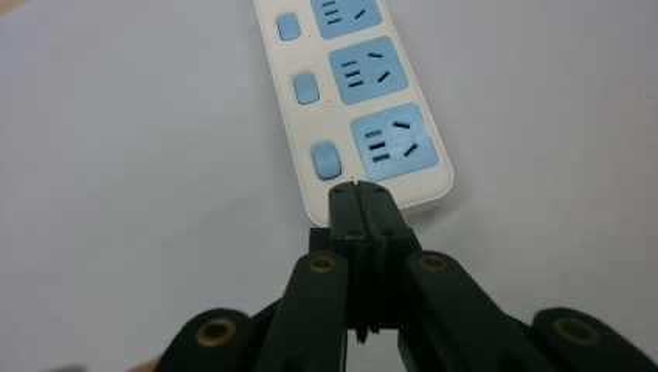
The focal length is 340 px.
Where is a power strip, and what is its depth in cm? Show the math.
Pixel: (362, 132)
Edges: (285, 119), (417, 86)
Size in pixels = √((417 - 285)² + (119 - 86)²) = 136 px
True size ≈ 6.9 cm
Depth = focal length × true size / size in pixels = 340 × 6.9 / 136 = 17.2 cm
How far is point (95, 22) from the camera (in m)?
0.248
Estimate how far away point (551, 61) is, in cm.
19.6
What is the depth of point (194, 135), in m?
0.209
